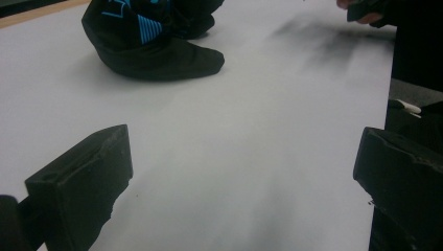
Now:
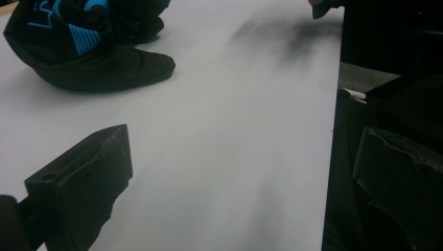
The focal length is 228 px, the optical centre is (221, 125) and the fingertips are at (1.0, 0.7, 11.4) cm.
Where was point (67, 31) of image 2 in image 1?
[135, 21]
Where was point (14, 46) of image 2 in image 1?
[88, 32]
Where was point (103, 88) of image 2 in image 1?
[157, 77]
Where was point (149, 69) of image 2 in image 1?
[201, 63]
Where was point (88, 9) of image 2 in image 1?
[155, 2]
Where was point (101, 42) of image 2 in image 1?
[162, 33]
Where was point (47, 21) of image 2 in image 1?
[120, 11]
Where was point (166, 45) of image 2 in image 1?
[215, 42]
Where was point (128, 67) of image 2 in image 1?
[182, 59]
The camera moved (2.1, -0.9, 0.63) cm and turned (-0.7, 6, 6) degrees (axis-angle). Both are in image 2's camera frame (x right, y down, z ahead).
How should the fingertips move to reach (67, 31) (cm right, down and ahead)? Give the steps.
Same point in image 1: (135, 21)
Lens distortion: small
With the camera's turn undone = (135, 21) rotated by (0.7, -6, -6) degrees = (95, 24)
Parallax in x = 95 - 67 = 28 px
Pixels from centre = 95 - 221 = -126 px
Depth = (focal length × move right - pixels from centre × move ahead) / parallax = (228 × 2.1 - (-126) × 0.63) / 28 = (478.8 - (-79.38)) / 28 = 558.18 / 28 = 19.9 cm
Right of the camera ≈ -13.7 cm
Down from the camera ≈ -8.3 cm
From the fingertips = (right, down, depth) - fingertips = (-13.7, -8.3, 19.9) - (1.0, 0.7, 11.4) = (-14.7, -9.0, 8.5) cm
If I closed now, would that point be between the fingertips? no
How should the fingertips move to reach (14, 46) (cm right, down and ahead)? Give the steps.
Same point in image 1: (88, 32)
Lens distortion: small
With the camera's turn undone = (88, 32) rotated by (0.7, -6, -6) degrees = (43, 39)
Parallax in x = 43 - 14 = 29 px
Pixels from centre = 43 - 221 = -178 px
Depth = (focal length × move right - pixels from centre × move ahead) / parallax = (228 × 2.1 - (-178) × 0.63) / 29 = (478.8 - (-112.14)) / 29 = 590.94 / 29 = 20.4 cm
Right of the camera ≈ -18.8 cm
Down from the camera ≈ -7.2 cm
From the fingertips = (right, down, depth) - fingertips = (-18.8, -7.2, 20.4) - (1.0, 0.7, 11.4) = (-19.8, -7.9, 9.0) cm
If I closed now, would that point be between the fingertips? no
